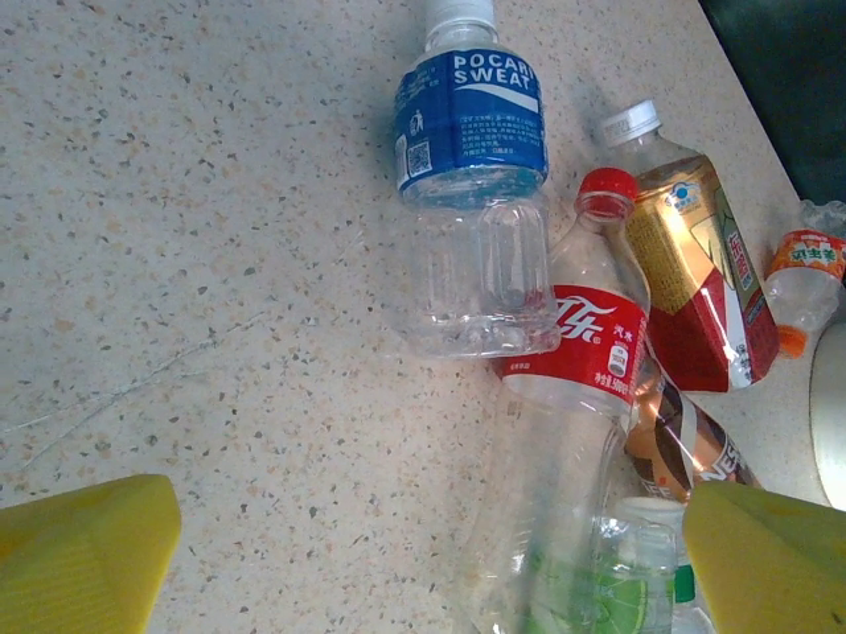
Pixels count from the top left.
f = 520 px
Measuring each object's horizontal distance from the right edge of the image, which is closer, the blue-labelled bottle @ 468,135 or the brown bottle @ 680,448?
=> The brown bottle
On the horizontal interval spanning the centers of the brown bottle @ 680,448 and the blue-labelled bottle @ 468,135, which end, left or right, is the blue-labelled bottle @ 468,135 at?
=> Left
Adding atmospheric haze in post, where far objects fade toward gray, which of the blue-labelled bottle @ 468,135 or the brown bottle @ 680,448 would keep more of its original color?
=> The blue-labelled bottle
